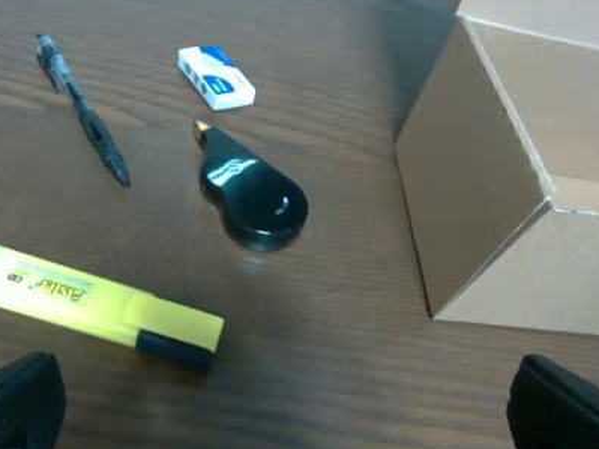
What's the distance to pixel (x=149, y=65) from the camera position? No need to be exact. -> About 0.33 meters.
What's the distance to pixel (x=89, y=233) from the camera position? No need to be exact. -> Somewhere near 0.24 meters.
Pixel (x=15, y=247) and pixel (x=547, y=87): which is further from the camera? -> Pixel (x=547, y=87) is further away.
distance camera pixel (x=240, y=45)
No need to be exact. -> Looks like 0.37 meters.
Distance of pixel (x=297, y=182) from the lens? No need to be exact. -> It's about 0.30 meters away.
